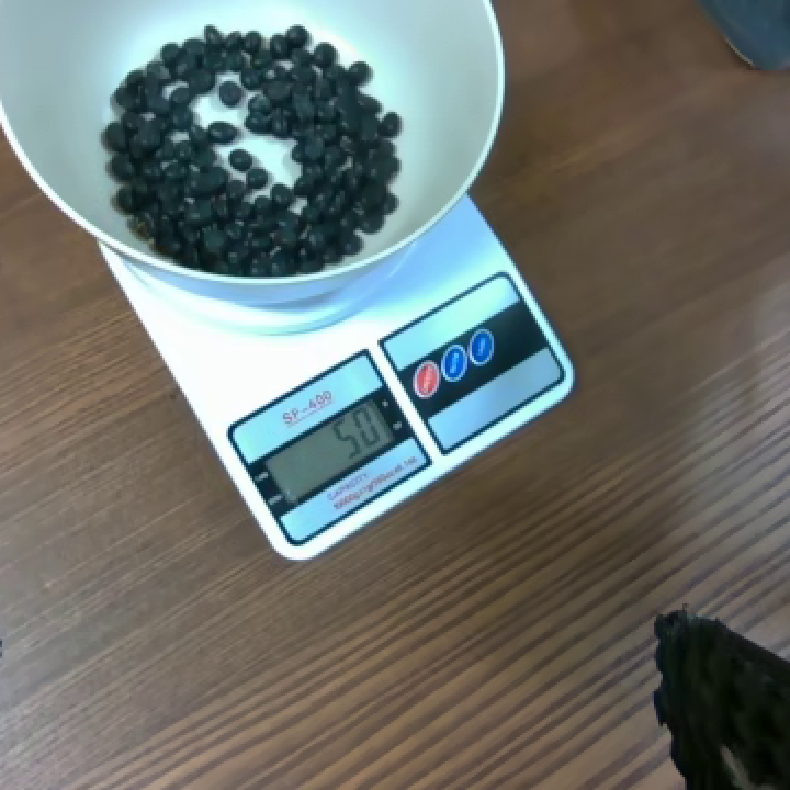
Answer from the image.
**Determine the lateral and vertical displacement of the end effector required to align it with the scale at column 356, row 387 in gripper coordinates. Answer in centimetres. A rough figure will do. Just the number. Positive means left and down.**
-1, 5

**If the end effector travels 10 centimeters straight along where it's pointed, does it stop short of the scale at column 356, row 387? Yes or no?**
yes

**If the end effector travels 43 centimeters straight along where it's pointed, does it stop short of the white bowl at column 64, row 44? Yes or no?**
no

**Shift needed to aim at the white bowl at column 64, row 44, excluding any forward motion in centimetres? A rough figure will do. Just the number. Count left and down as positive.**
10, -7

